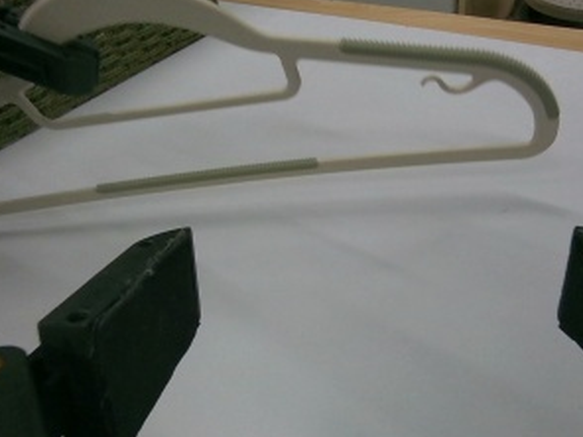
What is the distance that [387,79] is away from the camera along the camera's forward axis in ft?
1.24

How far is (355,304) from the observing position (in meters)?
0.22

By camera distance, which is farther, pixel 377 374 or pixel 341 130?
pixel 341 130

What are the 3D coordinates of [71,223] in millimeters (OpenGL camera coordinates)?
(-152, -3, -318)

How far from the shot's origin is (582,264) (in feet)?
0.27

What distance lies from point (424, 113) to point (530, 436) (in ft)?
0.79

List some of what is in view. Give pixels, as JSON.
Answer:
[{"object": "lifted hanger", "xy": [209, 174]}]

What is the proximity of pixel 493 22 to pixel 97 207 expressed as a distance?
1.469 ft

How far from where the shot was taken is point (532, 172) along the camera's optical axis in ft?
0.85

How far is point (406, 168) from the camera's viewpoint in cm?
28.8

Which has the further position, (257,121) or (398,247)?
(257,121)

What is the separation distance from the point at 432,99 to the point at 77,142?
309mm

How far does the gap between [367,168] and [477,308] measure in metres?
0.13

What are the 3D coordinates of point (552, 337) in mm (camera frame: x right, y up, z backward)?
(120, -55, -184)

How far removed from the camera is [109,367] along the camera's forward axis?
6.6cm

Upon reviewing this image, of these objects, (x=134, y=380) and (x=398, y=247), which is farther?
(x=398, y=247)

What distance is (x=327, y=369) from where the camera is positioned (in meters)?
0.20

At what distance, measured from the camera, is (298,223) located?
0.27m
